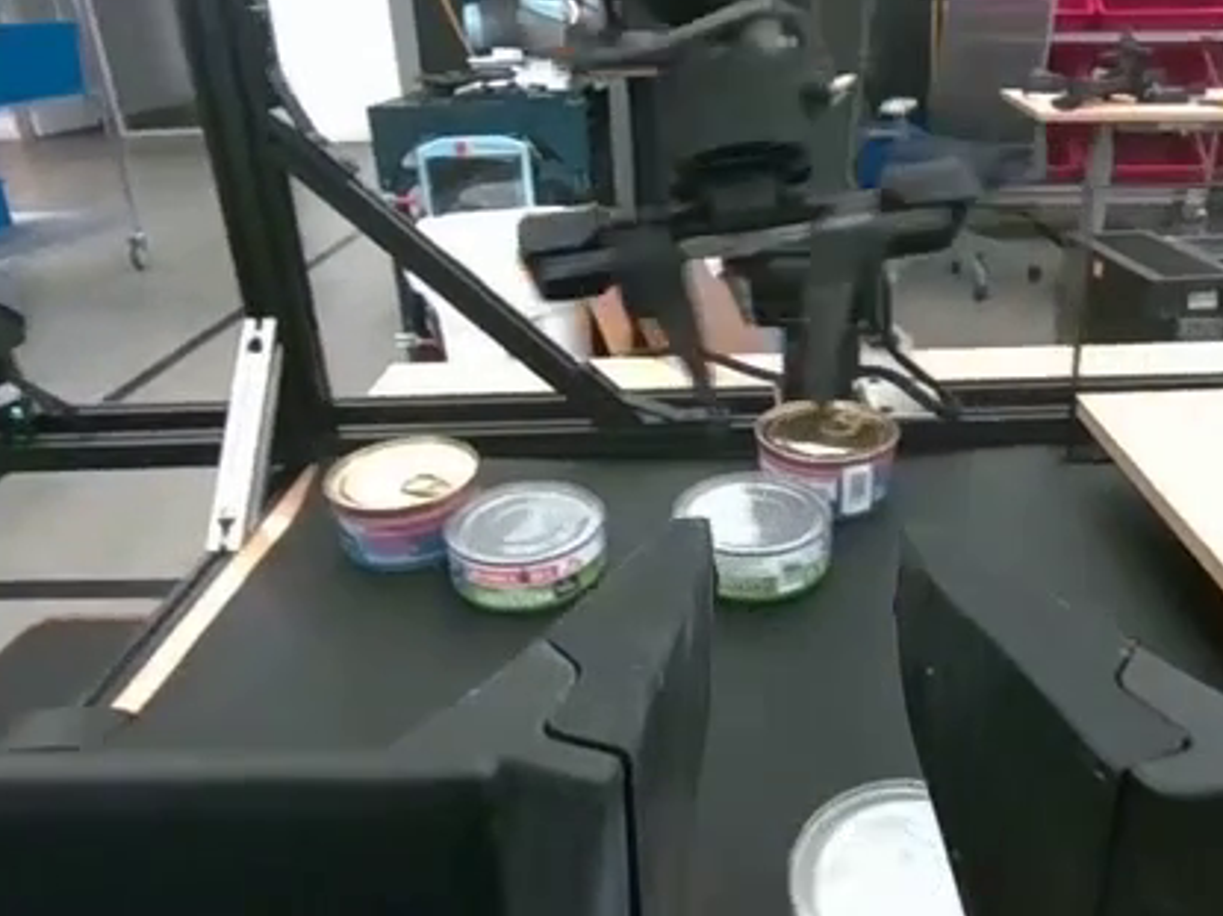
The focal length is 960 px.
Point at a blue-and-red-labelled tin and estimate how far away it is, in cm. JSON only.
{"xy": [399, 487], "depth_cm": 53.4}
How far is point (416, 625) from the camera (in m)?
0.489
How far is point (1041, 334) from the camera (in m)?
3.114
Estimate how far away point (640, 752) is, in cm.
6.1
